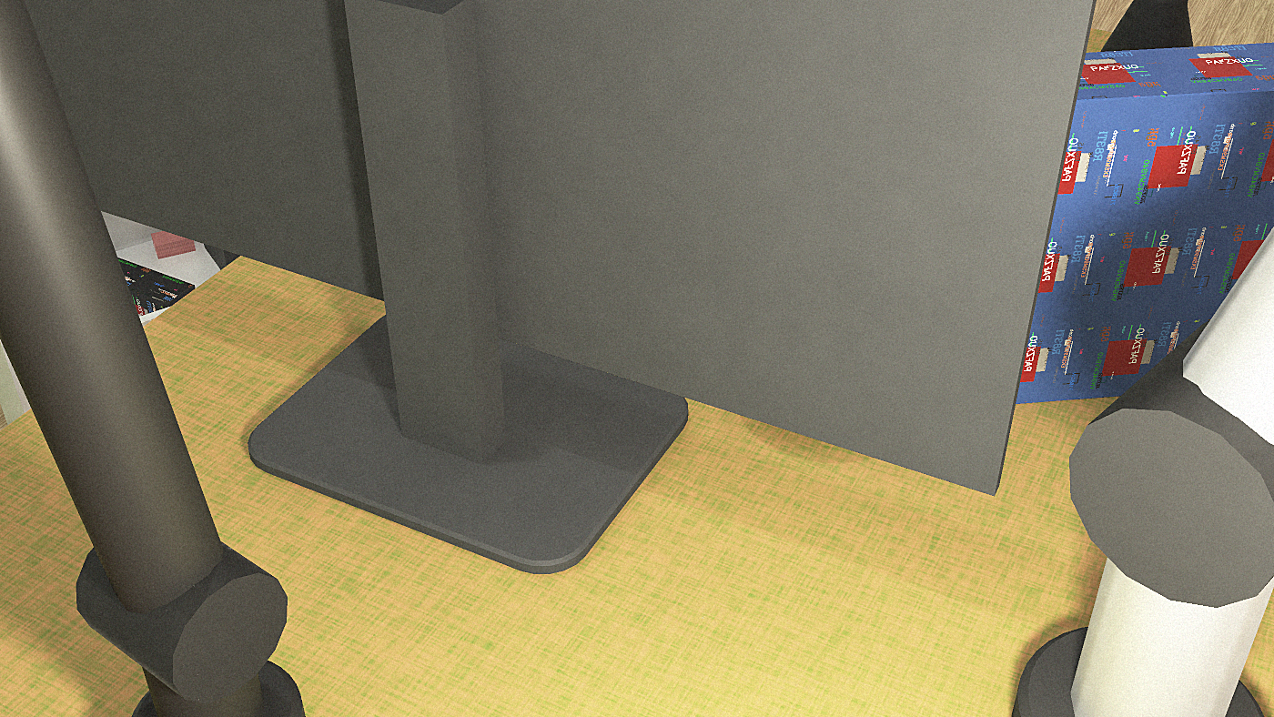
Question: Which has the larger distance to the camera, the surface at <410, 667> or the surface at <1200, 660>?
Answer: The surface at <410, 667>

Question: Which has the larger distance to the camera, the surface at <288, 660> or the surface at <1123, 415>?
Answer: The surface at <288, 660>

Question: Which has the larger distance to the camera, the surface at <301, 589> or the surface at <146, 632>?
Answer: The surface at <301, 589>

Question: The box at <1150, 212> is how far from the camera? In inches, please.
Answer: About 31.3 inches

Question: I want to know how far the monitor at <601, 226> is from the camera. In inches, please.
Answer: About 27.9 inches

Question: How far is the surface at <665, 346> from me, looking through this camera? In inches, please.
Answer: About 28.8 inches

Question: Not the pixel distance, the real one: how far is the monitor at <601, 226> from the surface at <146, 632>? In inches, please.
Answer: About 11.2 inches

